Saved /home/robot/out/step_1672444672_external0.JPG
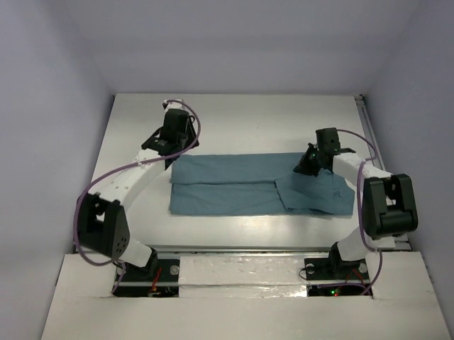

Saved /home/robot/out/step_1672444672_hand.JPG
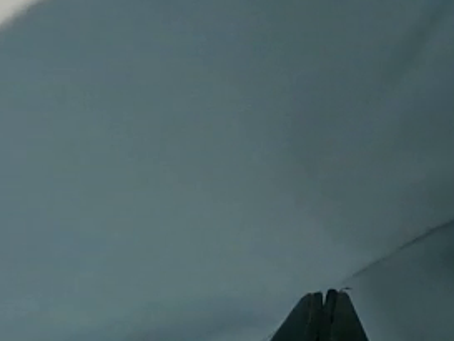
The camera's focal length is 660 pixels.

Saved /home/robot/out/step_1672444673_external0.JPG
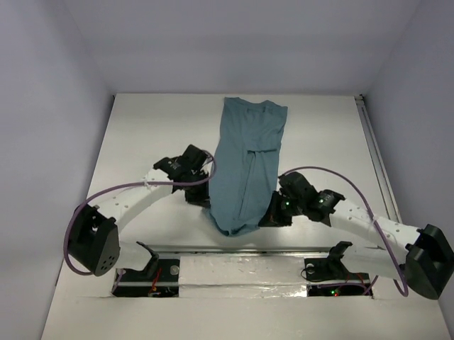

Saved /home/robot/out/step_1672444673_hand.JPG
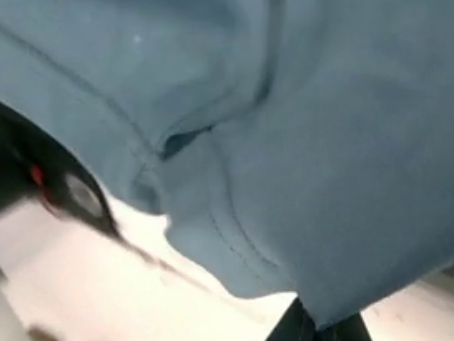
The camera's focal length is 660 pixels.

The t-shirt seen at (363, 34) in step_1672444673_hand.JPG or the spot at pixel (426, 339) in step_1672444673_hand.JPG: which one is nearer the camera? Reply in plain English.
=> For the t-shirt seen at (363, 34) in step_1672444673_hand.JPG versus the spot at pixel (426, 339) in step_1672444673_hand.JPG, closer to the camera is the t-shirt seen at (363, 34) in step_1672444673_hand.JPG.
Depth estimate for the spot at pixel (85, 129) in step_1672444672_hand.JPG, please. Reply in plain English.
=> Measured from the camera, the spot at pixel (85, 129) in step_1672444672_hand.JPG is 21.3 cm away.
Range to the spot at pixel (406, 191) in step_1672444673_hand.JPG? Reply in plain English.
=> Along the camera's viewing axis, the spot at pixel (406, 191) in step_1672444673_hand.JPG is 18.2 cm out.
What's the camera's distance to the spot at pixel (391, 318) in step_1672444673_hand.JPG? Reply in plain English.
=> The spot at pixel (391, 318) in step_1672444673_hand.JPG has a depth from the camera of 27.0 cm.
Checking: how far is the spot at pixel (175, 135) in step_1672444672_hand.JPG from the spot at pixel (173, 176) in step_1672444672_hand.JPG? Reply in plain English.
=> The distance from the spot at pixel (175, 135) in step_1672444672_hand.JPG to the spot at pixel (173, 176) in step_1672444672_hand.JPG is 1.5 cm.
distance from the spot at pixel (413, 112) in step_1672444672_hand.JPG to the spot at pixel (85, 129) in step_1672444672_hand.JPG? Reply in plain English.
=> Between the spot at pixel (413, 112) in step_1672444672_hand.JPG and the spot at pixel (85, 129) in step_1672444672_hand.JPG, the distance is 10.4 cm.
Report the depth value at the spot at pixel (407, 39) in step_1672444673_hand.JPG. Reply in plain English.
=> From the lens, the spot at pixel (407, 39) in step_1672444673_hand.JPG is about 18.2 cm away.
